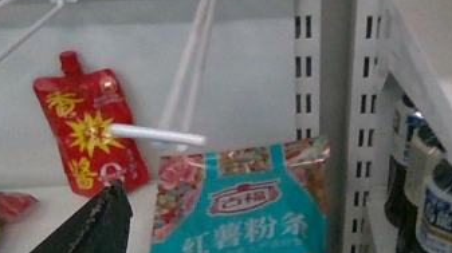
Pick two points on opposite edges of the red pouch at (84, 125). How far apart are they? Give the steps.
Real size ≈ 8.8 cm
Edge pixels: (55, 137), (129, 109)
Size in the image = √((129 − 55)² + (137 − 109)²) = 79 px
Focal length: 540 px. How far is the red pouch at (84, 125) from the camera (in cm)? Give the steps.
Depth = focal length × real size ÷ size in the image = 540 × 8.8 ÷ 79 = 60.2 cm
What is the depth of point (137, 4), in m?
0.542
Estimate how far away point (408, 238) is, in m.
0.591
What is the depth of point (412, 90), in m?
0.453
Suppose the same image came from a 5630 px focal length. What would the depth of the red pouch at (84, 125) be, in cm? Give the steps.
Depth = focal length × real size ÷ size in the image = 5630 × 8.8 ÷ 79 = 627.1 cm
